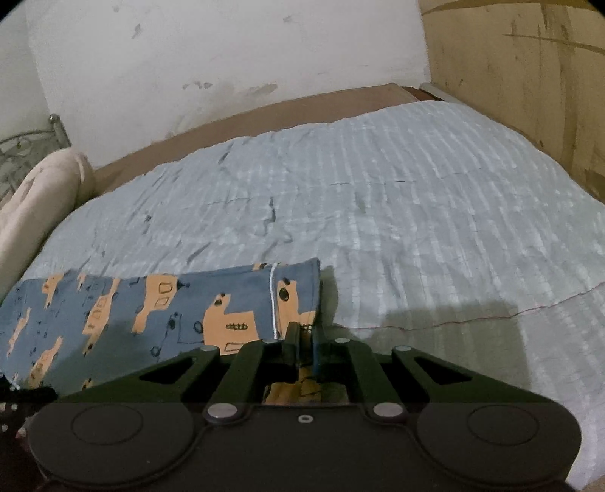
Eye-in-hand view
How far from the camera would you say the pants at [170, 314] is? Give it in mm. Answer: 217
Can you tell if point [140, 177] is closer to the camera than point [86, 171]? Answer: Yep.
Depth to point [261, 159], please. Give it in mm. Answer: 456
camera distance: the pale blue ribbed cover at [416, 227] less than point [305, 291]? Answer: Nope.
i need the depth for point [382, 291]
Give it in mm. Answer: 202
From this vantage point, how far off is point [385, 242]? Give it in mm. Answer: 242
